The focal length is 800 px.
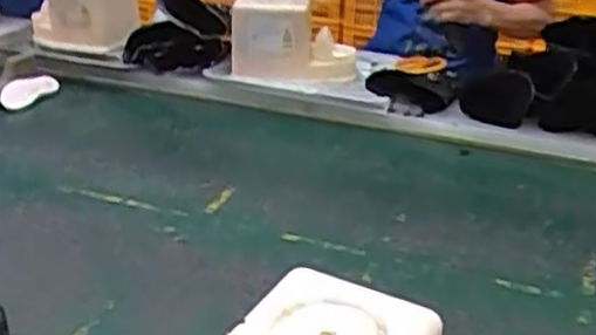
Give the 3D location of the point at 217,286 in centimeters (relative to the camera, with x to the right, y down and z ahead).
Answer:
(-9.8, 14.4, 96.0)

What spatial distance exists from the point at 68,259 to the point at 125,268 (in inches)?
3.38

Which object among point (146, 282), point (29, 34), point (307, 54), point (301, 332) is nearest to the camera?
point (301, 332)

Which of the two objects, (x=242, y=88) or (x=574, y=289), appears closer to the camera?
(x=574, y=289)

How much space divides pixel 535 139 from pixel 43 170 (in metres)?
0.780

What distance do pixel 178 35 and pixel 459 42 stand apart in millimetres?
520

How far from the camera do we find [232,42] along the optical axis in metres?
1.437

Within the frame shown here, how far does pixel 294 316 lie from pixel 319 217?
0.571m

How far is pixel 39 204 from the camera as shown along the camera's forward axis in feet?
3.769

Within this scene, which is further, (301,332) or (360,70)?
(360,70)

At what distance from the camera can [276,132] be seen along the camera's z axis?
1.396m

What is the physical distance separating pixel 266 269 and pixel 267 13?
0.562m

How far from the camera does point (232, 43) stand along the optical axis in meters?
1.444

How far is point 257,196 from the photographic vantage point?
3.911 ft

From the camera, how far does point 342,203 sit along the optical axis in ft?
3.898

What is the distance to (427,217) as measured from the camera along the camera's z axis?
1131 millimetres

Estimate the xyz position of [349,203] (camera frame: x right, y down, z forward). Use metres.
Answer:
(0.077, 0.053, 1.183)

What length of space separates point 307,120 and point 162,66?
12.76 inches

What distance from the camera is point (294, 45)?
1.387 m

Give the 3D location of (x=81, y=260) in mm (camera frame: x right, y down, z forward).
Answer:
(-281, 121, 1032)

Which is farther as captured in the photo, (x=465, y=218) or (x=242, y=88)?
(x=242, y=88)

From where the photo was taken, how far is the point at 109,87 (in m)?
1.554

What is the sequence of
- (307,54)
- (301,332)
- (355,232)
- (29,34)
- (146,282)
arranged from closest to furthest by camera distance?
(301,332) → (146,282) → (355,232) → (307,54) → (29,34)
